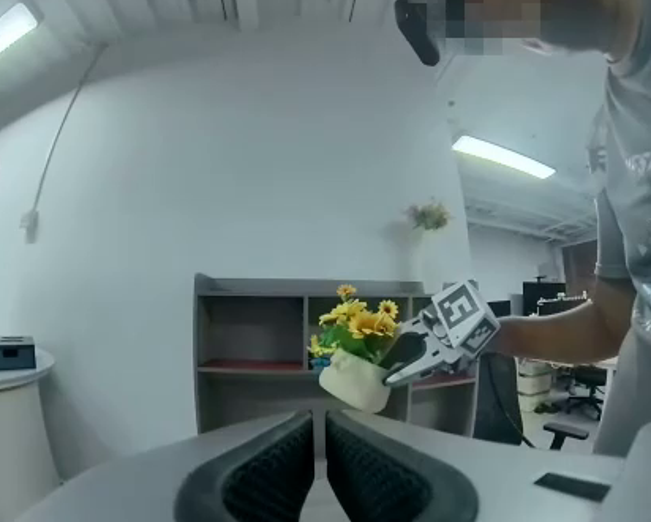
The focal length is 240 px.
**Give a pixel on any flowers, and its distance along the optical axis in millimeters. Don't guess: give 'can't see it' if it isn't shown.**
(356,321), 373 mm

